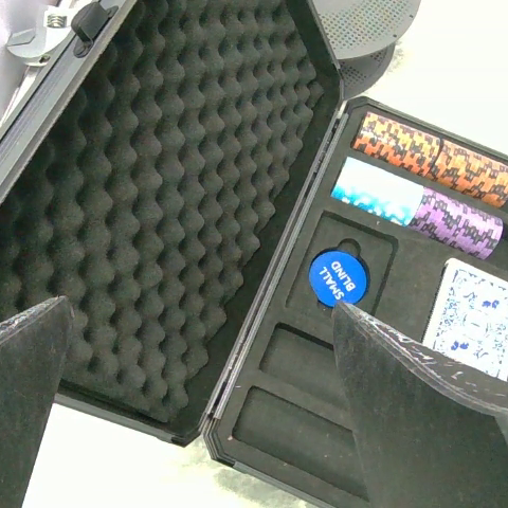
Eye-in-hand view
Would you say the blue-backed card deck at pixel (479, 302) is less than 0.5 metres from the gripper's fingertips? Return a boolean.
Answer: True
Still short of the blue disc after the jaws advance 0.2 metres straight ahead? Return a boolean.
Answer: False
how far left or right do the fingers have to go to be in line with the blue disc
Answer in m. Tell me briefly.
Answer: 0.106 metres right, roughly.
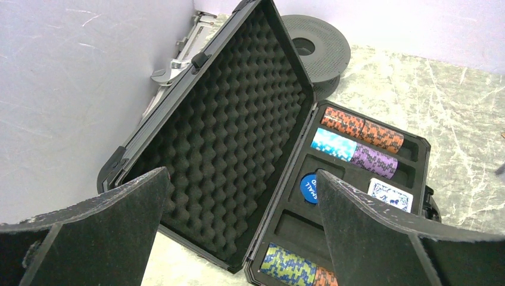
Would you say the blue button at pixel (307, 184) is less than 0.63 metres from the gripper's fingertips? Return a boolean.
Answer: True
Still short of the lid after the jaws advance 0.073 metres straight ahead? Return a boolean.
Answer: True
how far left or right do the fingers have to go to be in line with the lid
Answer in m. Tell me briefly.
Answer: 0.036 metres left, roughly.
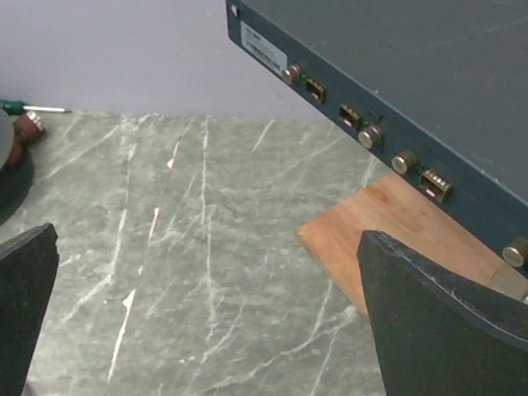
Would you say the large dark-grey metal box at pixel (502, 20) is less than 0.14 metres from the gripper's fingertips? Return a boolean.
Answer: False
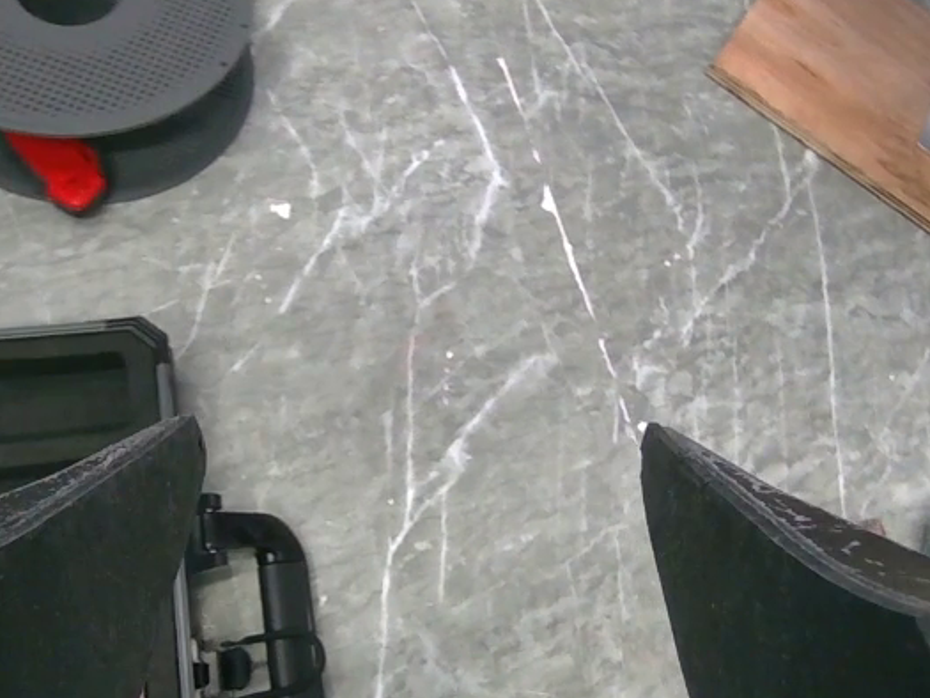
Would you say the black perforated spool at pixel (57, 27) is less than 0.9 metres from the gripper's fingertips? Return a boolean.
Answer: True
